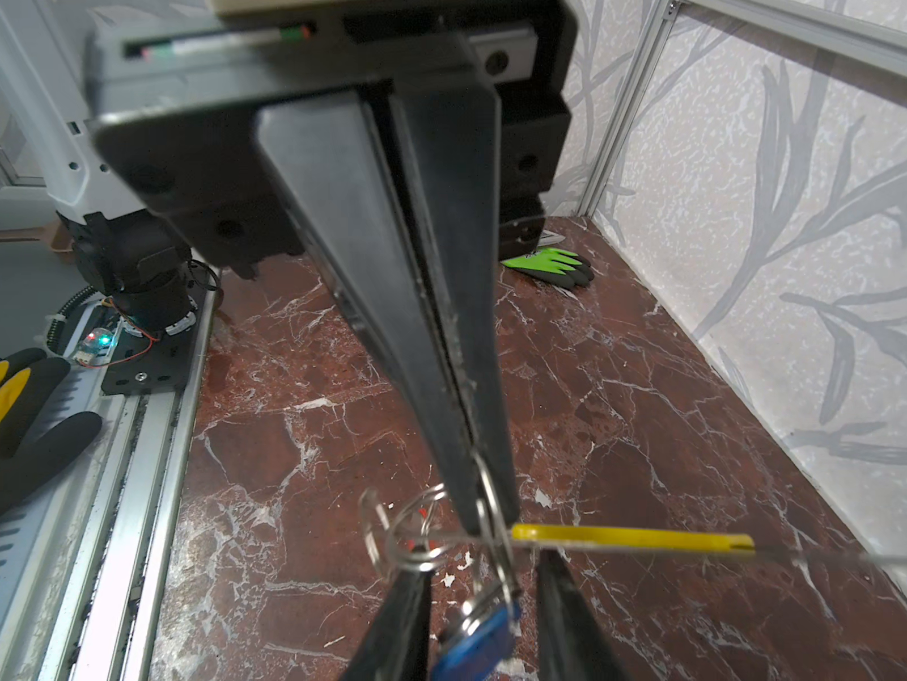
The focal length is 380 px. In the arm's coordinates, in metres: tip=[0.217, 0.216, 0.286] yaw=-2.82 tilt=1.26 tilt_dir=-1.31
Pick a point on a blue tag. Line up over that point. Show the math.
Blue tag: at (479, 643)
Spot straight below the gripper: (474, 562)
Gap right in the image ≈ -0.003 m
Gap up in the image ≈ -0.019 m
Image right, in the arm's axes = (cos(yaw), sin(yaw)) = (cos(-2.82), sin(-2.82)) = (-0.949, -0.316)
Image up, in the arm's axes = (-sin(yaw), cos(yaw)) = (0.316, -0.949)
Move = gap right × image right + gap up × image up = -0.003 × (-0.949, -0.316) + (-0.019) × (0.316, -0.949) = (-0.003, 0.019) m
Target = tip + move = (0.217, 0.216) + (-0.003, 0.019) = (0.214, 0.235) m
Length of the move = √((-0.003)² + 0.019²) = 0.019 m
Lined up already (within 0.02 m)? 0.019 < 0.02, so yes
